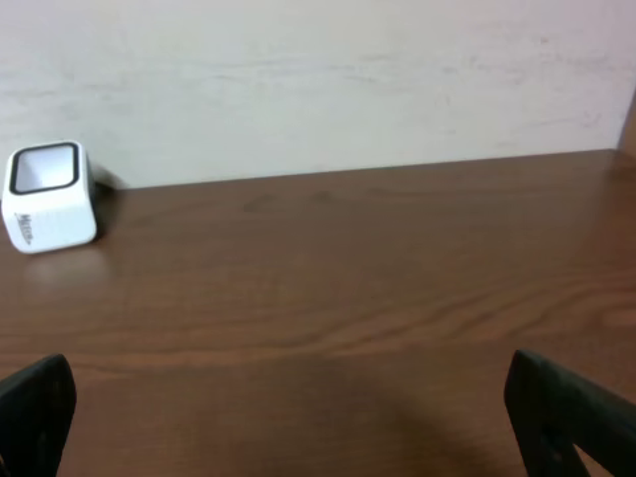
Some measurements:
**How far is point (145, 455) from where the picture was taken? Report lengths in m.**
~0.249 metres

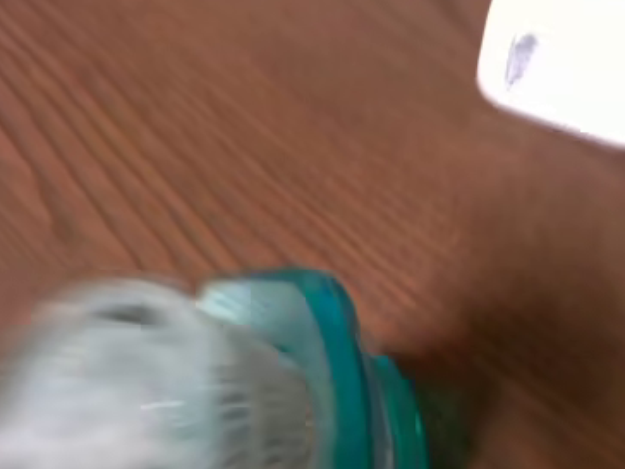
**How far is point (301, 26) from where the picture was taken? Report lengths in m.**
~0.309 metres

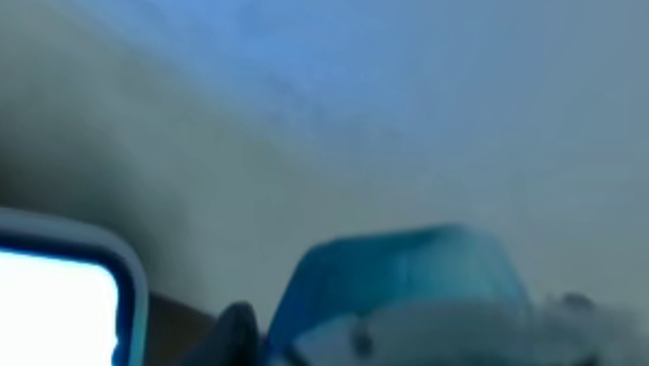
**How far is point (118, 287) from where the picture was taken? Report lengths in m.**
~0.235 metres

